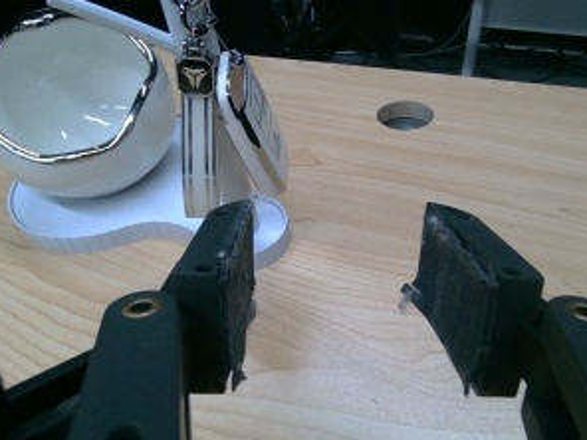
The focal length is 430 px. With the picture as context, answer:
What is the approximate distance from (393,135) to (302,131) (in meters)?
0.080

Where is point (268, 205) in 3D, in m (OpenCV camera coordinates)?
(-0.017, -0.010, 0.297)

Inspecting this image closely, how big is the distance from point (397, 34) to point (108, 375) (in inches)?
68.47

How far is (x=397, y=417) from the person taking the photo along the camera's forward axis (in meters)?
0.199

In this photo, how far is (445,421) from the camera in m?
0.195

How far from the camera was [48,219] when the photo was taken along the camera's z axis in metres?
0.318

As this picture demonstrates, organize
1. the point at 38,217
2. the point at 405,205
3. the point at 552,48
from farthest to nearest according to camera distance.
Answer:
the point at 552,48 > the point at 38,217 > the point at 405,205

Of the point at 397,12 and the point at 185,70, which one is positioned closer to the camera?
the point at 185,70

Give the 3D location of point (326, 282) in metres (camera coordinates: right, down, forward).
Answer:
(0.020, 0.038, 0.261)

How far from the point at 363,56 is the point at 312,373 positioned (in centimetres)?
182.1

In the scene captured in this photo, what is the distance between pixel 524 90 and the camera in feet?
1.279

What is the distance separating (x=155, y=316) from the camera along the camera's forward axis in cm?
6.8

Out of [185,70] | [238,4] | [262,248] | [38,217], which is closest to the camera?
[185,70]

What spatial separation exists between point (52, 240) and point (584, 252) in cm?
34.7

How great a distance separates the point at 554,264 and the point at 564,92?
212 millimetres

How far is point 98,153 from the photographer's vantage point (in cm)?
27.5

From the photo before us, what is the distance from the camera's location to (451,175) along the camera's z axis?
31.7 centimetres

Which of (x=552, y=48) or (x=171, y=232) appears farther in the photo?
(x=552, y=48)

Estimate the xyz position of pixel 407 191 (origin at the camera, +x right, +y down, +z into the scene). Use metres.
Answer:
(0.083, -0.021, 0.311)

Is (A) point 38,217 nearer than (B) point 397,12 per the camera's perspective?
Yes

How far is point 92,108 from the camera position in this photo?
1.160 feet

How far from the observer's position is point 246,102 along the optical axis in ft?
0.620

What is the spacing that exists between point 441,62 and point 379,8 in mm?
348
